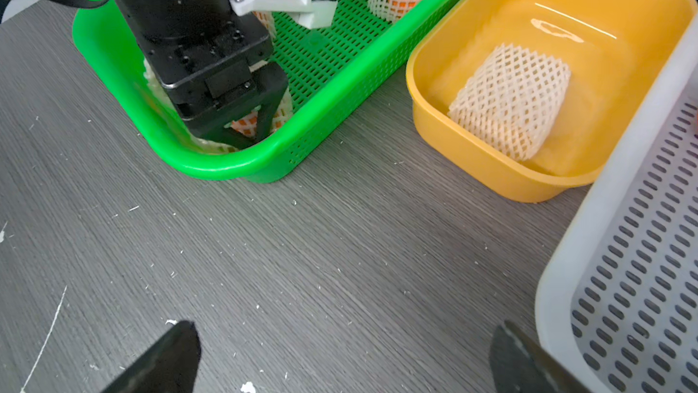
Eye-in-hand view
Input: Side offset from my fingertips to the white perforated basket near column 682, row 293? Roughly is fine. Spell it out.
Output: Right by nine inches.
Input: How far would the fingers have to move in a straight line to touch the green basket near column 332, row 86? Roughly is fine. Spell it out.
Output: Six inches.
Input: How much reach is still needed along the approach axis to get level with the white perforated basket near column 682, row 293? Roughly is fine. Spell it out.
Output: Four inches.
